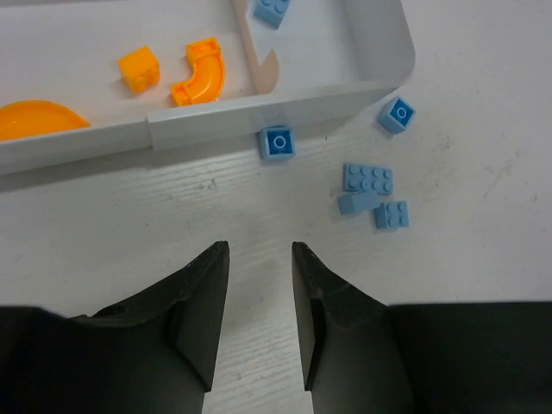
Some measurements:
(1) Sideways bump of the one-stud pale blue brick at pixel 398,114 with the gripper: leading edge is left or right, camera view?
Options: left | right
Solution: right
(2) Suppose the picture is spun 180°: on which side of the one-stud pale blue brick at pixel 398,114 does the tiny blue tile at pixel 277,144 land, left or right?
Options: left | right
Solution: right
